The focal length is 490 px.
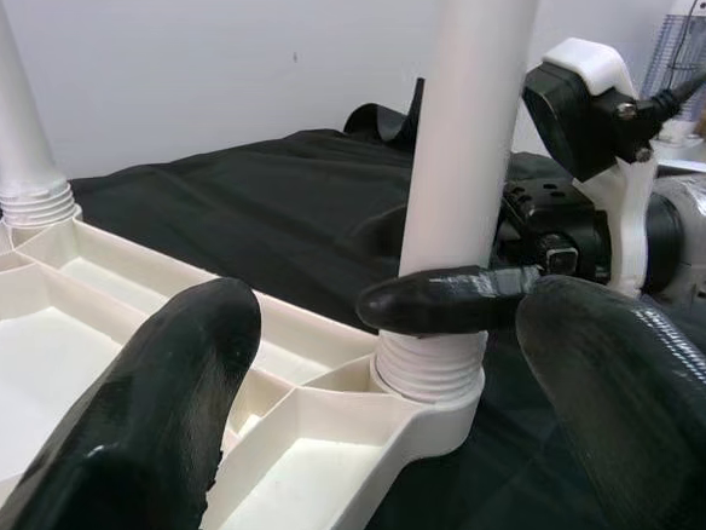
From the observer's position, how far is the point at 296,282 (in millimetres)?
360

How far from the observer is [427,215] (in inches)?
8.20

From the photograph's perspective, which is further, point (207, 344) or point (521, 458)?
point (521, 458)

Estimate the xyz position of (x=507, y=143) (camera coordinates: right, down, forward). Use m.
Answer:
(0.061, -0.048, 0.194)

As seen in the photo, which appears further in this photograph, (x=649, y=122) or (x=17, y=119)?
(x=17, y=119)

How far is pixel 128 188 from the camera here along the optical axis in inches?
19.75

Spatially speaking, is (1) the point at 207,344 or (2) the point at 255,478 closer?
(1) the point at 207,344

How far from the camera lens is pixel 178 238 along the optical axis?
16.14 inches

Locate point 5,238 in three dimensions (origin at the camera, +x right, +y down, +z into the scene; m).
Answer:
(-0.255, -0.019, 0.351)

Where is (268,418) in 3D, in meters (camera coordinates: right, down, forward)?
(-0.037, 0.068, 0.213)

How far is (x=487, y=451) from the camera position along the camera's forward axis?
9.04 inches

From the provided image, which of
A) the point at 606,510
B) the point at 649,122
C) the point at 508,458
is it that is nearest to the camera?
the point at 606,510

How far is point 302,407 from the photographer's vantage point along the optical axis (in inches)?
8.92

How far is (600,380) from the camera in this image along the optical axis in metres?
0.07

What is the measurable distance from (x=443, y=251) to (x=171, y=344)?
154 mm

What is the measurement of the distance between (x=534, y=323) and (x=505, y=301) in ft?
0.35

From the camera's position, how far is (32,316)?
319 millimetres

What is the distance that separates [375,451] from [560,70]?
181 millimetres

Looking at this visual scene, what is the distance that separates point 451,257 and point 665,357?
143 millimetres

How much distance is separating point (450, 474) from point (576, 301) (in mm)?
161

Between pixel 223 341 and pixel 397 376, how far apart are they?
0.16m

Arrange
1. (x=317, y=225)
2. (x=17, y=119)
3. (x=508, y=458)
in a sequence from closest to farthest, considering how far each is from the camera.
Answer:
(x=508, y=458), (x=17, y=119), (x=317, y=225)

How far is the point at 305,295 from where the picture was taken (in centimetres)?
34.5
